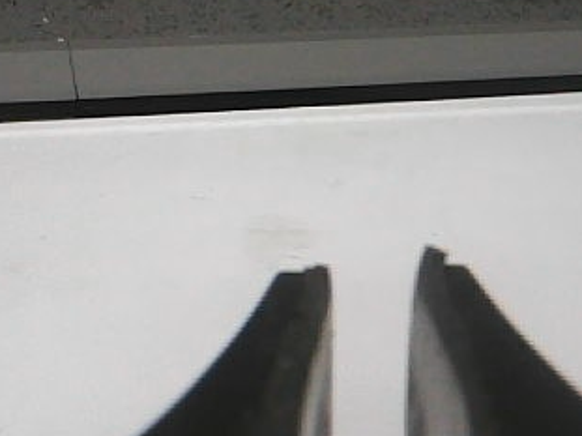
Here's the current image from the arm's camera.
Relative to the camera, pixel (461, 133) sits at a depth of 0.571 meters.
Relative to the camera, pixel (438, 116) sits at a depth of 0.587 meters.
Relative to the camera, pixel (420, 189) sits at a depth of 0.530 meters.
